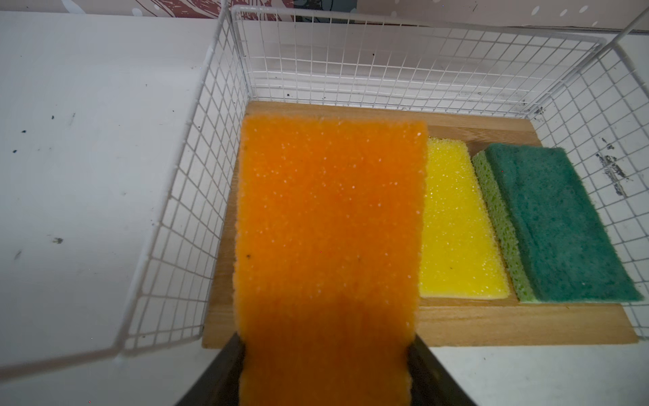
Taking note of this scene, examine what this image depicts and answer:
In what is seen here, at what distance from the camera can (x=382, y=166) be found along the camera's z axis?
0.080 metres

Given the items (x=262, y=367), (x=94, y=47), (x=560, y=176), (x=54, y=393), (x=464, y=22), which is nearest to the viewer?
(x=262, y=367)

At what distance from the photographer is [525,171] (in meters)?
0.184

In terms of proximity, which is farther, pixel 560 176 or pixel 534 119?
pixel 534 119

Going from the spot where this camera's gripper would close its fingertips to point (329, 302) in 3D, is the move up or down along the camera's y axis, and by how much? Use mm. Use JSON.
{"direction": "up", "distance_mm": 18}

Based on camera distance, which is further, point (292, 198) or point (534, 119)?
point (534, 119)

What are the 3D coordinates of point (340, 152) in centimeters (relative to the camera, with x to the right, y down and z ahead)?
(0.6, -1.5, 8.0)

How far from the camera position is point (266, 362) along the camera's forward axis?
7.7 centimetres

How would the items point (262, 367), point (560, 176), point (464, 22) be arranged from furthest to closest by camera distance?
point (464, 22)
point (560, 176)
point (262, 367)

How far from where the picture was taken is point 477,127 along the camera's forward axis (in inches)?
8.92

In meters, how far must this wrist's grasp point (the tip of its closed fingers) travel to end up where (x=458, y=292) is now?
0.099

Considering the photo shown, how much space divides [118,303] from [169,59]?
0.232m

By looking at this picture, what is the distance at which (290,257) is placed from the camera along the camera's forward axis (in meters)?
0.078

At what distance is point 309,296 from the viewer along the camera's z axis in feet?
0.255

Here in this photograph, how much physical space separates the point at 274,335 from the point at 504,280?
14.8cm

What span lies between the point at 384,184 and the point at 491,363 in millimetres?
165

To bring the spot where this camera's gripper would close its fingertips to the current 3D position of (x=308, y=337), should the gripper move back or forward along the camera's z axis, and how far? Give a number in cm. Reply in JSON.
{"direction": "back", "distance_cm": 1.7}

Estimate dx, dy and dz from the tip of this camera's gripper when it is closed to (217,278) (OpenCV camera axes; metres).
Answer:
(-0.069, -0.001, 0.056)

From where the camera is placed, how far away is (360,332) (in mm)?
78

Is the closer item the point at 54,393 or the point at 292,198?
the point at 292,198

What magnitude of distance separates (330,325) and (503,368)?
0.160 metres

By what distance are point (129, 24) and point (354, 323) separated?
384mm

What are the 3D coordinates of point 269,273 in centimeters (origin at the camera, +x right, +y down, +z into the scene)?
(-1.8, 2.4, 7.8)

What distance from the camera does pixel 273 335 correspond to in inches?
3.04

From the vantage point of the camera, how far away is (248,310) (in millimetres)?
78

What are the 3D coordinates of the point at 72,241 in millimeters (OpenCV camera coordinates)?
(-185, 30, 168)

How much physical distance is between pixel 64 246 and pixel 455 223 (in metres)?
0.282
